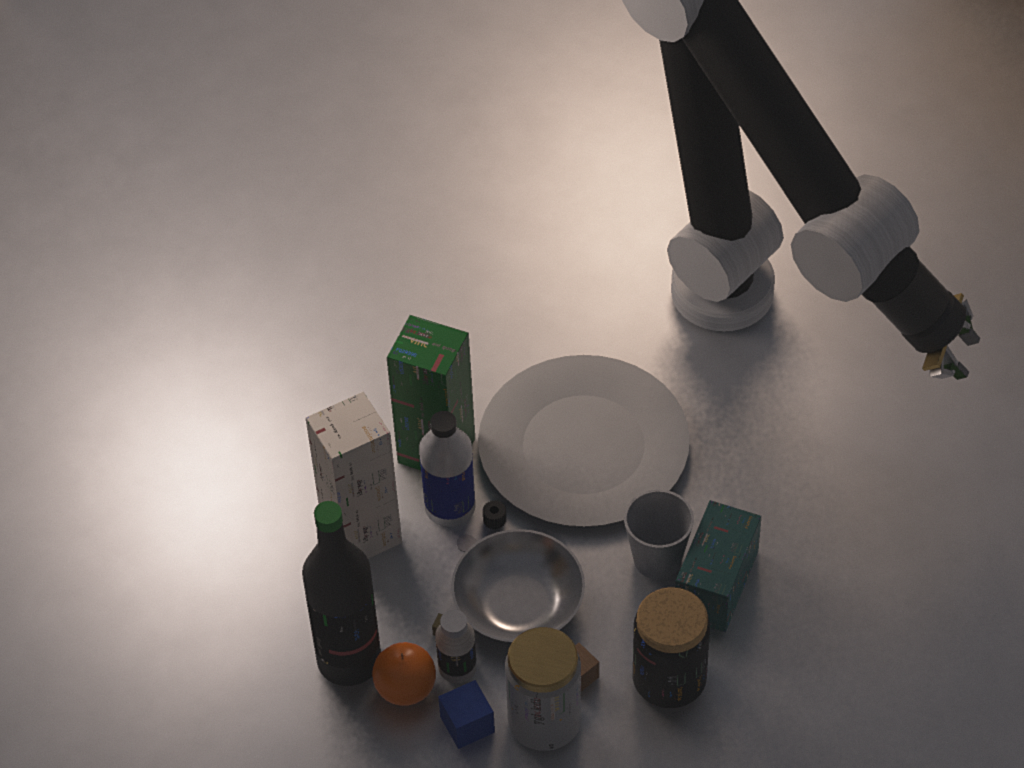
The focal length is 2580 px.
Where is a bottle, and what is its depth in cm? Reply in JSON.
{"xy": [340, 602], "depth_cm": 284.3}
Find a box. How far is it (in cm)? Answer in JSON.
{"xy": [357, 471], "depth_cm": 294.6}
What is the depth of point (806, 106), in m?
2.93
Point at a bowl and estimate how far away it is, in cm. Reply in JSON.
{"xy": [517, 584], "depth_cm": 305.9}
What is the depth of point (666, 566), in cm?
303.5
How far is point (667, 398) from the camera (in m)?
3.21
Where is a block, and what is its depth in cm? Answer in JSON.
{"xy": [466, 714], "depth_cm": 290.6}
